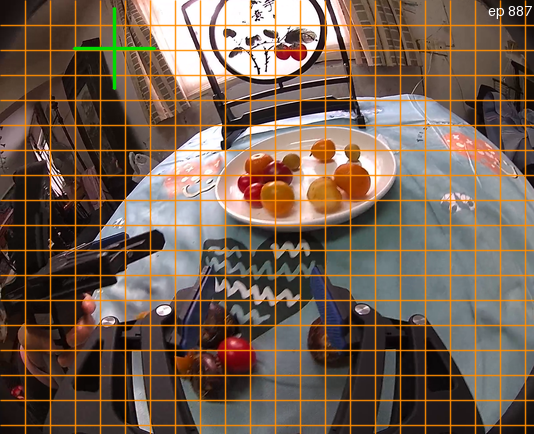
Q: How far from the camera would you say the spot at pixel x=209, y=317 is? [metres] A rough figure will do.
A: ~0.15 m
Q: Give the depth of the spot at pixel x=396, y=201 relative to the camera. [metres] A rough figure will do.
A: ~0.21 m
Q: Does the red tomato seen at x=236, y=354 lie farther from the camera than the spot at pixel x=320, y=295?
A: yes
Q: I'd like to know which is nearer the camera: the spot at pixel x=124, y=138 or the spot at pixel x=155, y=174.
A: the spot at pixel x=155, y=174
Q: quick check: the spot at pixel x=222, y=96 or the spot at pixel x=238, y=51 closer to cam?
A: the spot at pixel x=238, y=51
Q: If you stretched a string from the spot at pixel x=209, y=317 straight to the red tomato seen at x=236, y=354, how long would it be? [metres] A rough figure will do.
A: ~0.04 m
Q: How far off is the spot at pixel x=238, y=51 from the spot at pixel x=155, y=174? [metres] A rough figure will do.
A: ~0.40 m
